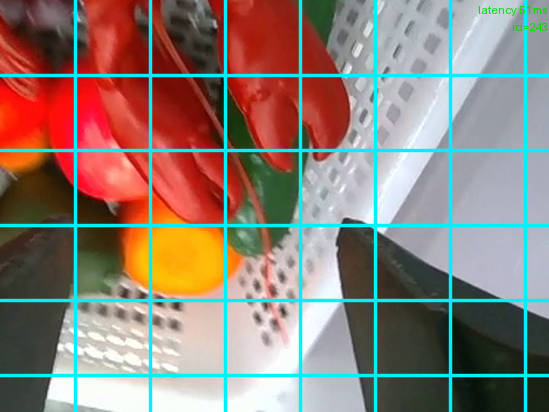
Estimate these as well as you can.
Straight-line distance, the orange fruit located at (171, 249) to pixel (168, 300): 4.1cm.
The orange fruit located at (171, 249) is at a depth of 29.6cm.
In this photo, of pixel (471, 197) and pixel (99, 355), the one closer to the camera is pixel (99, 355).
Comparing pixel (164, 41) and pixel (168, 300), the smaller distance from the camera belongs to pixel (164, 41).
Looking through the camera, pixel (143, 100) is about 22.0cm away.
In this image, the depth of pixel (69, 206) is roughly 28.1cm.
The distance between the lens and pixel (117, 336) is 29.2cm.
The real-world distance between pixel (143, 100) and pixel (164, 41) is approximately 2.8cm.
